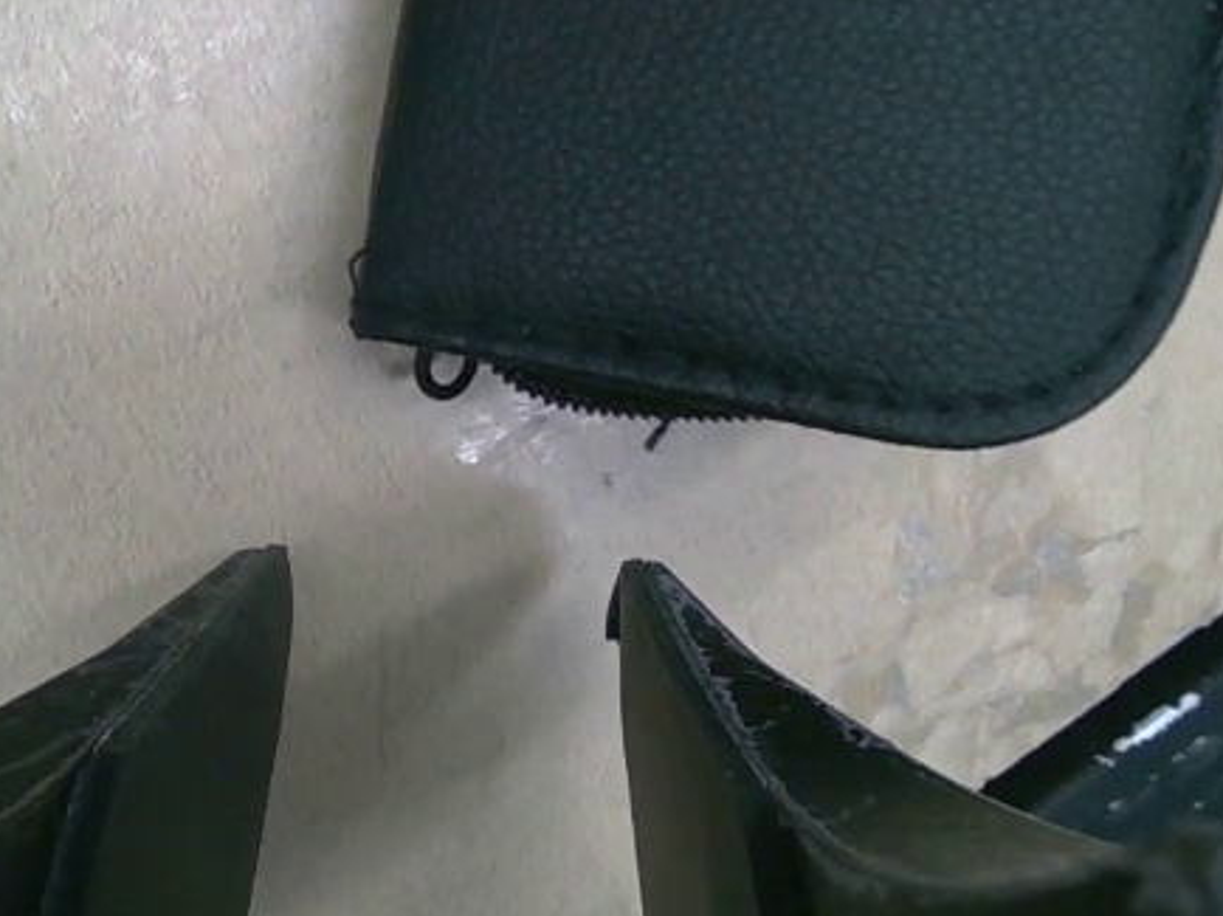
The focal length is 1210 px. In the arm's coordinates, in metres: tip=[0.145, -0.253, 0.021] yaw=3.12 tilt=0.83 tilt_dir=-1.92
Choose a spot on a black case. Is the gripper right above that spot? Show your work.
Black case: at (807, 133)
Spot straight below the gripper: (424, 565)
Offset right in the image: about 0.032 m
Offset up in the image: about 0.053 m
Image right, in the arm's axes = (cos(yaw), sin(yaw)) = (cos(3.12), sin(3.12)) = (-1.000, 0.022)
Image up, in the arm's axes = (-sin(yaw), cos(yaw)) = (-0.022, -1.000)
Move = offset right * image right + offset up * image up = 0.032 * (-1.000, 0.022) + 0.053 * (-0.022, -1.000) = (-0.033, -0.052) m
Target = tip + move = (0.145, -0.253) + (-0.033, -0.052) = (0.112, -0.305) m
Length of the move = sqrt((-0.033)^2 + (-0.052)^2) = 0.062 m
Lined up (within 0.02 m)? 0.062 >= 0.02, so no
